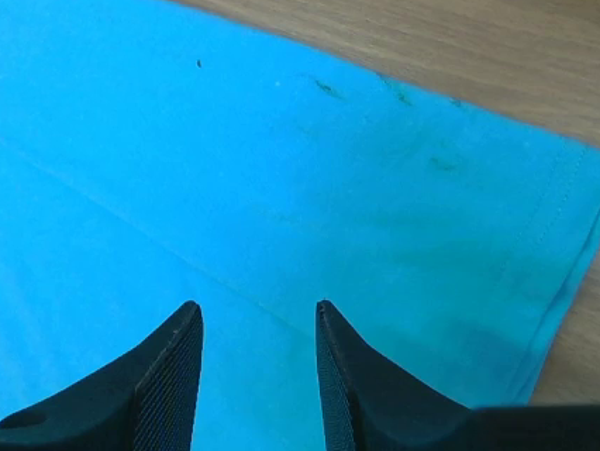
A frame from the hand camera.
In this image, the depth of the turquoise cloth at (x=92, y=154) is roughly 26.5 cm.
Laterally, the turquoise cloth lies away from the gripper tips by 8.2 cm to the left.
